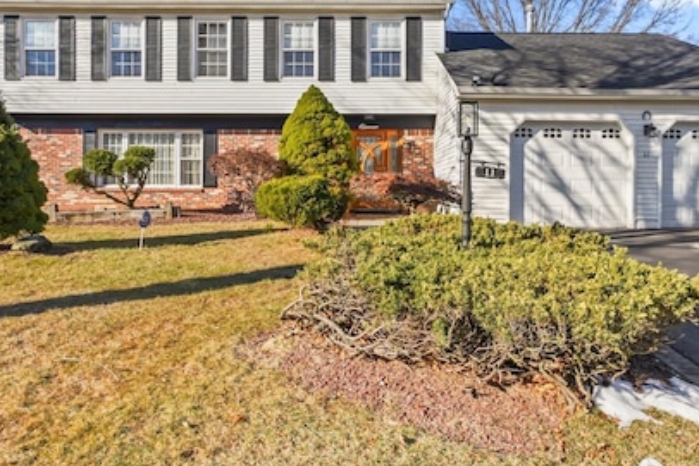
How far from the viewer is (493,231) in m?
5.01

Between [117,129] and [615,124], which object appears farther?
[117,129]

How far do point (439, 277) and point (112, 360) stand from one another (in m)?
2.32

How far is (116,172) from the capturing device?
38.7 ft

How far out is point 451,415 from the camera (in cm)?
305

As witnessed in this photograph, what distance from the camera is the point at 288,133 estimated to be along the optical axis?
34.7 feet

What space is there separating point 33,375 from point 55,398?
43cm

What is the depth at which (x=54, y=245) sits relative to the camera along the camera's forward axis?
8.24 metres

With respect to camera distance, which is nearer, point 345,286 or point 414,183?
point 345,286

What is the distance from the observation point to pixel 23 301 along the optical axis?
529cm

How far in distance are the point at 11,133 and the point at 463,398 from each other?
24.3ft

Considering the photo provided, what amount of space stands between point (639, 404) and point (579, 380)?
444 millimetres

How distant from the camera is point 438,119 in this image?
497 inches

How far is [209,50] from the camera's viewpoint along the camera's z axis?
13.0 m

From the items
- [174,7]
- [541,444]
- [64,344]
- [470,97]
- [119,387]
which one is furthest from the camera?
[174,7]

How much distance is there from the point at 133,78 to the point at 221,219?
442 centimetres

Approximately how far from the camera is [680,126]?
989 centimetres

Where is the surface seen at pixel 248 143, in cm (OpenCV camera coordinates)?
(-247, -222, 1315)

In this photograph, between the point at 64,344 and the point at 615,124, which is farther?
the point at 615,124

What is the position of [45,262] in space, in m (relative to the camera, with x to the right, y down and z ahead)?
(-3.87, 0.36, 7.00)

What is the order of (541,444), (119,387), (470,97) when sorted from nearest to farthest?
(541,444)
(119,387)
(470,97)

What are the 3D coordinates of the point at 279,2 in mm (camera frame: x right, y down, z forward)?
(-1653, -5500, 12498)

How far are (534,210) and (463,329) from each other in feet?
23.9
